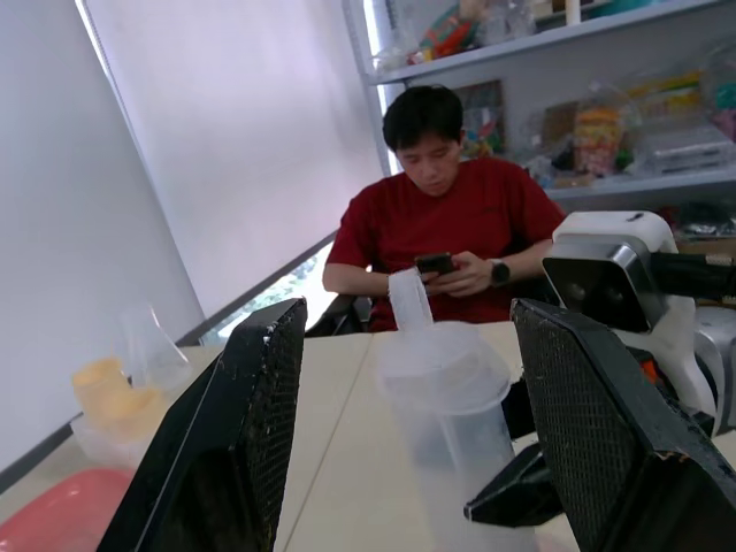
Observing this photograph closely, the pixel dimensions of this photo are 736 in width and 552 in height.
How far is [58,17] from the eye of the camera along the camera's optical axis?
808 mm

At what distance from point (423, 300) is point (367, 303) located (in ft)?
3.353

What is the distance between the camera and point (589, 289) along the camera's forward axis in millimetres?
194

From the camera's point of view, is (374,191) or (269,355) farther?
(374,191)

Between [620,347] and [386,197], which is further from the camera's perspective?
[386,197]

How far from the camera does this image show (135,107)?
0.931m

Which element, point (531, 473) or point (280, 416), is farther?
point (531, 473)

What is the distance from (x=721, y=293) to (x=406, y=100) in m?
0.978

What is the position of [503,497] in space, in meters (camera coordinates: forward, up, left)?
(0.140, -0.068, -0.043)

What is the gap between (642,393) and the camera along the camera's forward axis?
0.214ft

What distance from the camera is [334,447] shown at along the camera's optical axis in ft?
1.604

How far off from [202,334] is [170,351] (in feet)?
1.194

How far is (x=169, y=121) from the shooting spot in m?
1.002

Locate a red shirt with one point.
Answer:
[443, 229]

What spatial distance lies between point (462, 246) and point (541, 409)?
105.3 cm

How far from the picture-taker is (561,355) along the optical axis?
81mm

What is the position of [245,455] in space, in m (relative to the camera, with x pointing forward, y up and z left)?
(0.063, -0.025, 0.017)

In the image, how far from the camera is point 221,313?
108.8 centimetres
